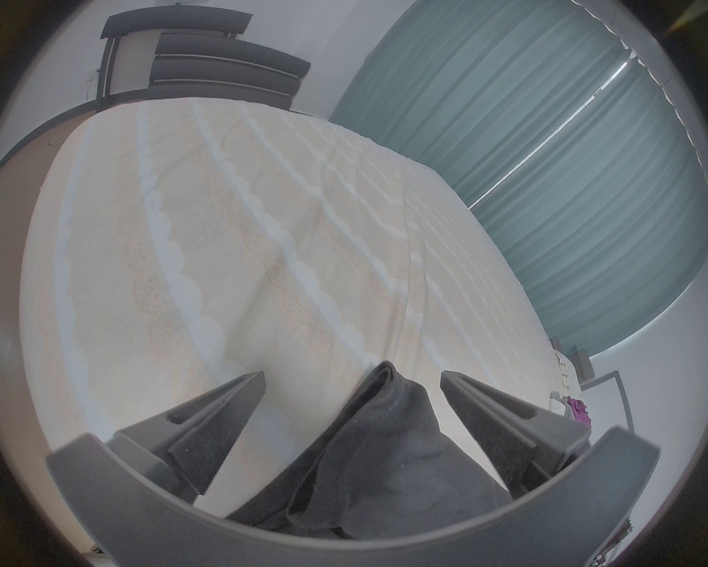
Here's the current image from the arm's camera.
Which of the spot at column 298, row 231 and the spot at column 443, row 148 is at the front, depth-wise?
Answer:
the spot at column 298, row 231
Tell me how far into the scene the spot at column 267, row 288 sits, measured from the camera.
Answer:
11.9 centimetres
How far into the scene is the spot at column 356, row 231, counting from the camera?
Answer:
20.5 centimetres
